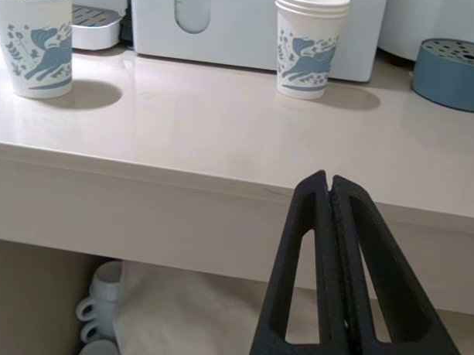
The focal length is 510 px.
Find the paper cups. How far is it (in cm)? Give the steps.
Position in the image: (312, 45)
Opposite edges: (276, 41), (339, 45)
Size in the image = sqrt((339 - 276)^2 + (45 - 41)^2) = 63 px
True size ≈ 6.3 cm
Distance from the camera = focal length * true size / size in the image = 510 * 6.3 / 63 = 51.0 cm
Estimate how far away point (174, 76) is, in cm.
55.2
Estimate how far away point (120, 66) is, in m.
0.556
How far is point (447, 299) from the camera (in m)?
0.438
